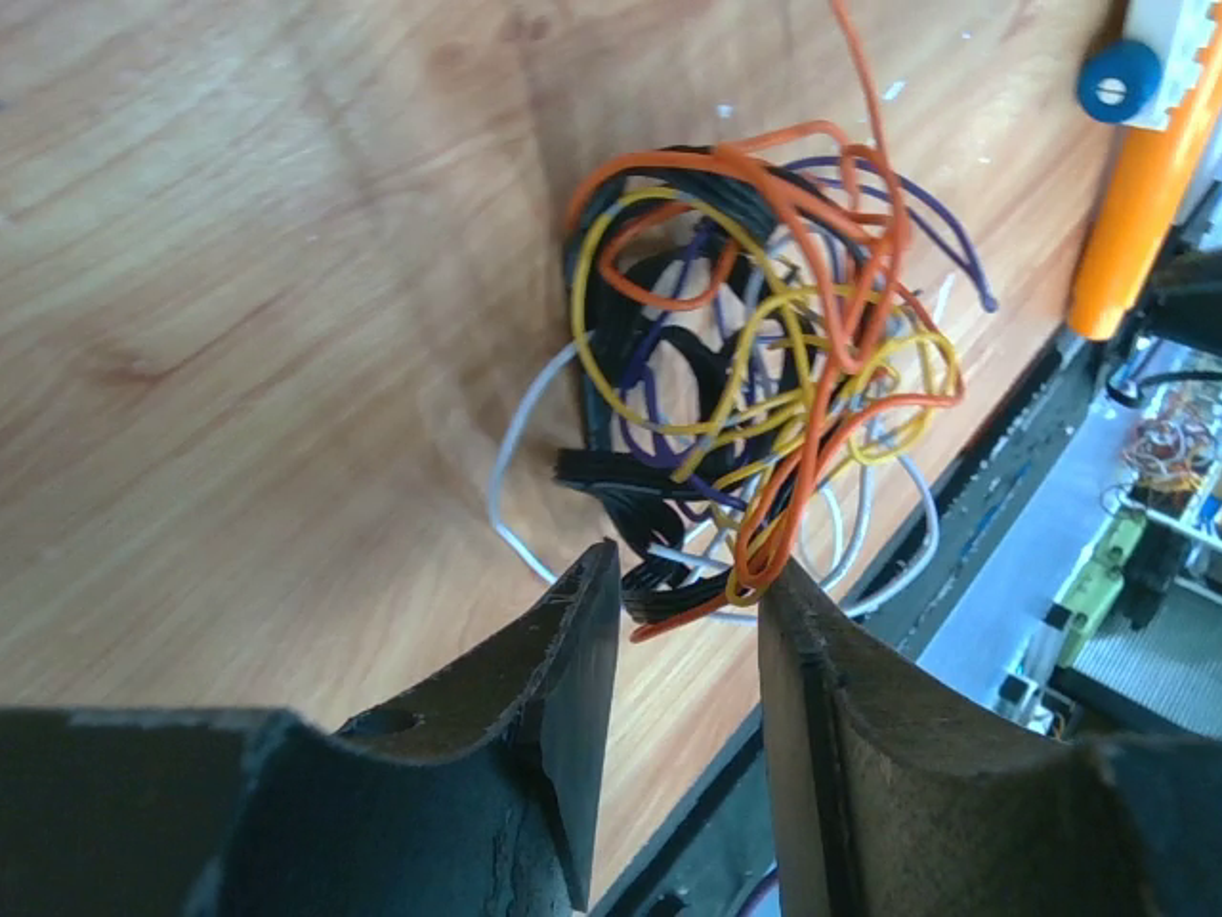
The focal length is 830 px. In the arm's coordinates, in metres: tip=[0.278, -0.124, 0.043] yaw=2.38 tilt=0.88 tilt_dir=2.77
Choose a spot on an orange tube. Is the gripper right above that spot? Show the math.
Orange tube: at (1159, 153)
Where the gripper would land: (593, 506)
Offset right in the image: about 0.336 m
Offset up in the image: about 0.013 m
Image right, in the arm's axes = (cos(yaw), sin(yaw)) = (cos(2.38), sin(2.38)) = (-0.724, 0.690)
Image up, in the arm's axes = (-sin(yaw), cos(yaw)) = (-0.690, -0.724)
Move = offset right * image right + offset up * image up = 0.336 * (-0.724, 0.690) + 0.013 * (-0.690, -0.724) = (-0.252, 0.222) m
New position = tip + move = (0.278, -0.124) + (-0.252, 0.222) = (0.026, 0.098) m
Distance to move = sqrt((-0.252)^2 + 0.222^2) = 0.336 m
Lined up (within 0.02 m)? 0.336 >= 0.02, so no
